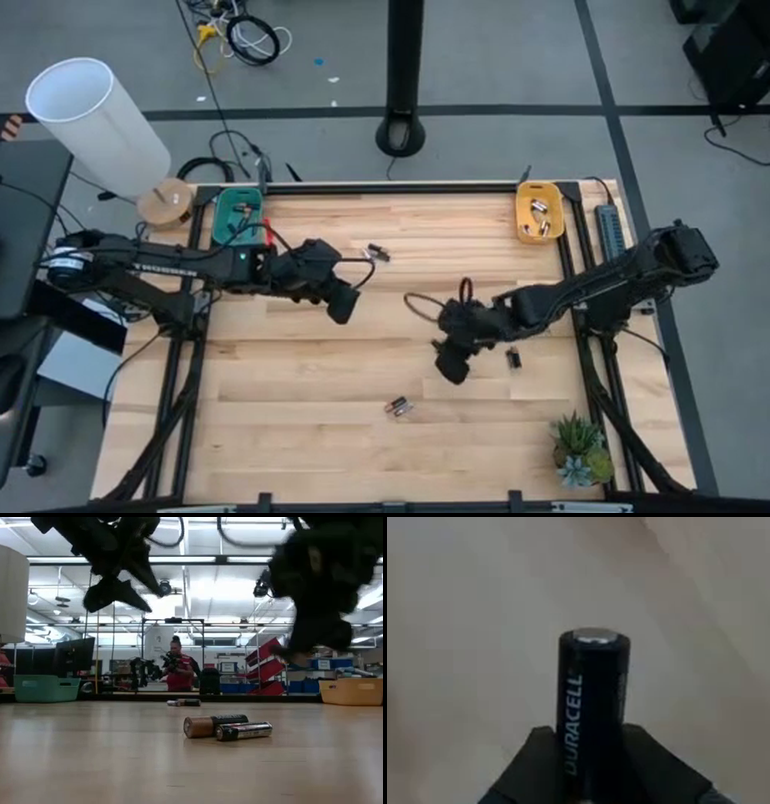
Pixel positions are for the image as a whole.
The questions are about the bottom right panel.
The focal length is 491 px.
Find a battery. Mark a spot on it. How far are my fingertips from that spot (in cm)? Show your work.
Where the fingertips would meet: pixel (576, 741), depth ≈ 10.9 cm
Battery: pixel (592, 734), depth ≈ 9.2 cm
Forward = object depth − fingertip depth = 9.2 − 10.9 = -1.7 cm
Right of the fingertips ≈ 0.1 cm
Down from the fingertips ≈ -0.4 cm
Total distance = √(forward² + right² + down²) = √((-1.7)² + 0.1² + (-0.4)²) = 1.7 cm
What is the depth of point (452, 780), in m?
0.192
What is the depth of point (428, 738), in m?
0.198
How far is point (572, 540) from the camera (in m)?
0.183
